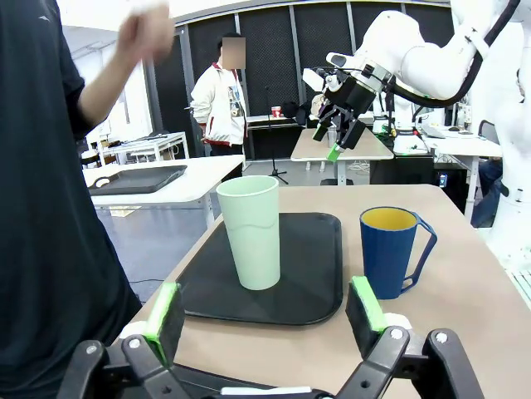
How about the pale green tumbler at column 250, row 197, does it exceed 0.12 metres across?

no

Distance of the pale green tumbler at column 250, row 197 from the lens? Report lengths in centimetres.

38.0 centimetres

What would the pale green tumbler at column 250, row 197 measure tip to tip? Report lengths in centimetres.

17.1 centimetres

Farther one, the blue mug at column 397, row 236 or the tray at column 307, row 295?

the tray

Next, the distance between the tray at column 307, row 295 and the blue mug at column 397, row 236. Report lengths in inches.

6.3 inches

